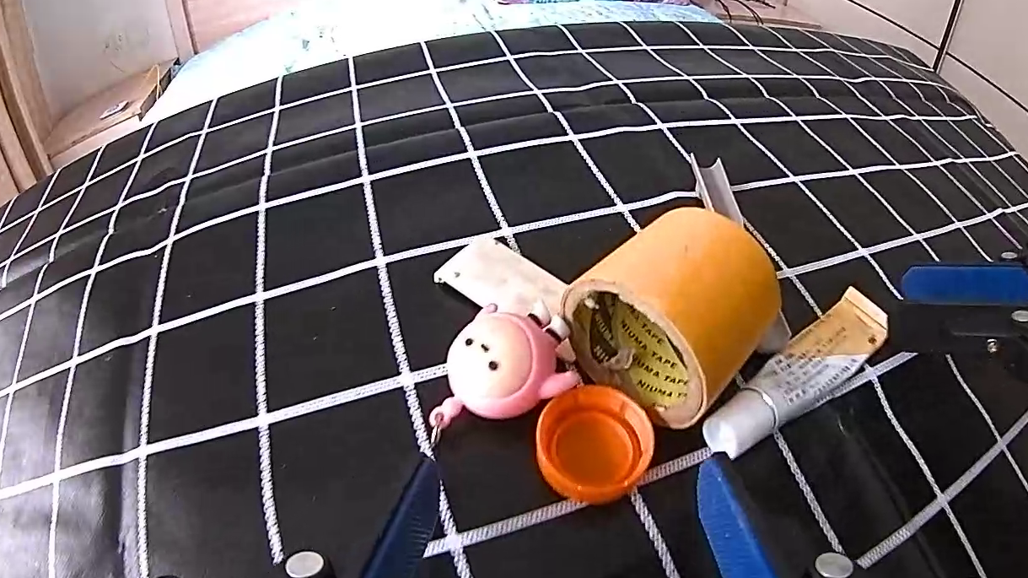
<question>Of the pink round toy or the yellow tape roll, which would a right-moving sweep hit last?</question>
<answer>the yellow tape roll</answer>
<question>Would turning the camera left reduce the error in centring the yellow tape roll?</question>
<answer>no</answer>
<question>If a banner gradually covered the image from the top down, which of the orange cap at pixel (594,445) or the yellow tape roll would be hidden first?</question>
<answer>the yellow tape roll</answer>
